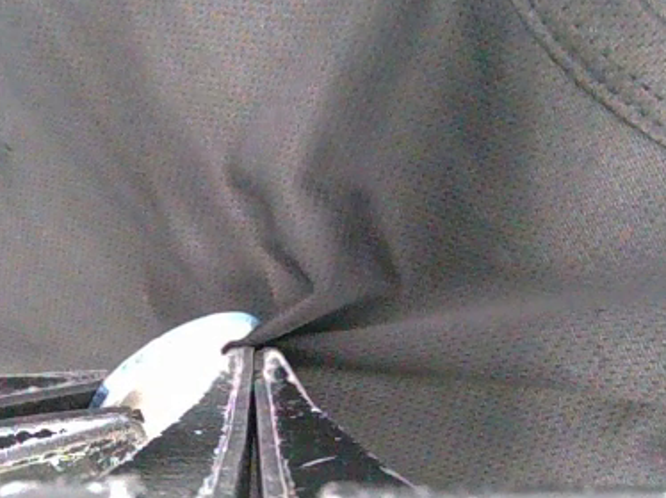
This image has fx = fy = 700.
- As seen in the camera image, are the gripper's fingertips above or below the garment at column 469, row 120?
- Below
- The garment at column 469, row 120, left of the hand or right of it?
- Right
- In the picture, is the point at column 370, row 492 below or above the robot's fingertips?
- Below
